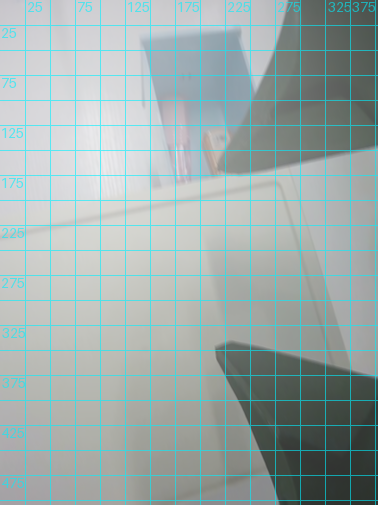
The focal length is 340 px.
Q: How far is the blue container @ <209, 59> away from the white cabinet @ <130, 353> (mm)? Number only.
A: 222
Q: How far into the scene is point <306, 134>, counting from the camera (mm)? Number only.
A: 99
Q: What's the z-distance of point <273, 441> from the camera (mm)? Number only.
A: 86
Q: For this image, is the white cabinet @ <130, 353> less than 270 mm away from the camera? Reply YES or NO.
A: YES.
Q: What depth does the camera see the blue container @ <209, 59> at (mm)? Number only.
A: 259
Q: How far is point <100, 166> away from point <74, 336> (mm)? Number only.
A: 231
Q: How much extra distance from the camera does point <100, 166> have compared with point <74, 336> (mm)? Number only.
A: 182
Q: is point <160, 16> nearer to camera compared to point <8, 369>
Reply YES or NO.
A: NO.
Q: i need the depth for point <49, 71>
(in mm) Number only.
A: 375
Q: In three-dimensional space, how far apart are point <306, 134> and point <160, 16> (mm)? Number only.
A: 407
